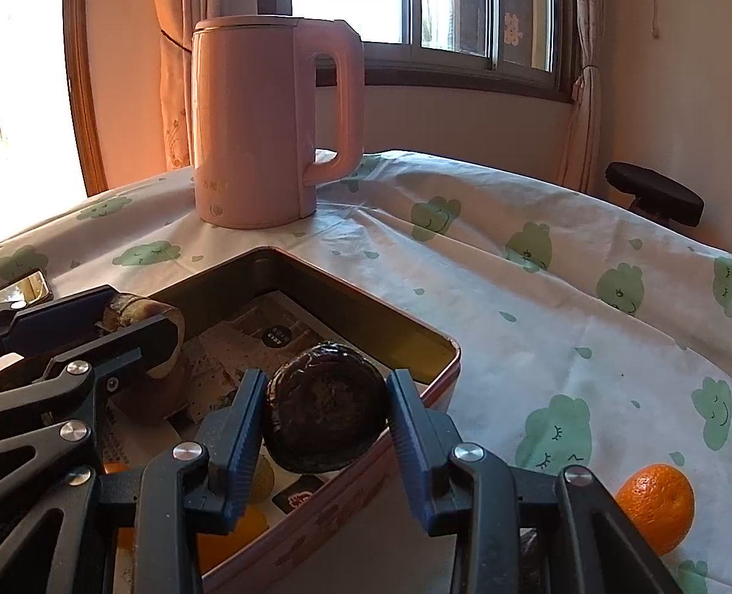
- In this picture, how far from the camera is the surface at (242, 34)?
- 26.2cm
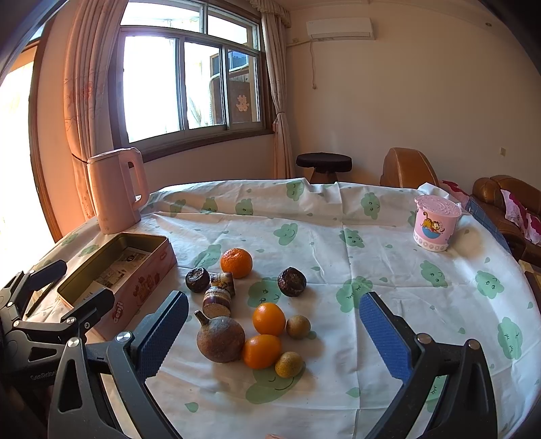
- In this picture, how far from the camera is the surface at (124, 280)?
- 28.8cm
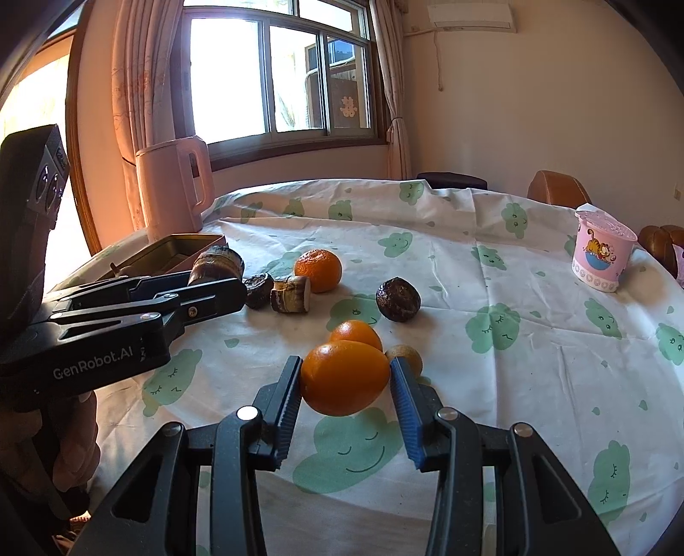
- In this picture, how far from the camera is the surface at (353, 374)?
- 9.9cm
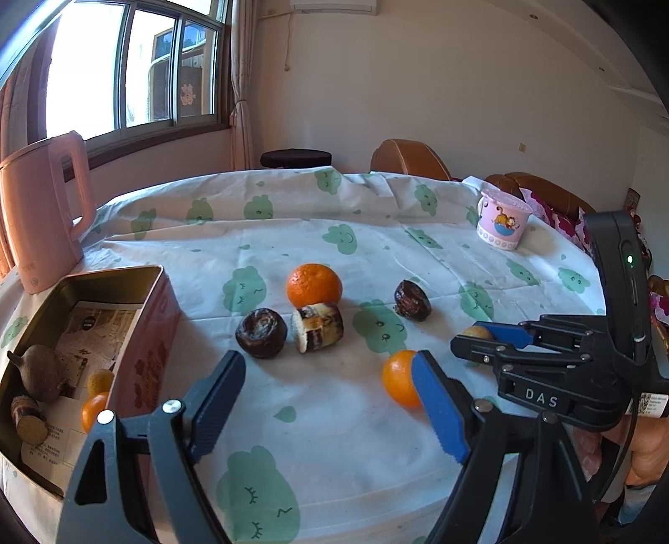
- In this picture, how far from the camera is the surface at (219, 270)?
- 25.7cm
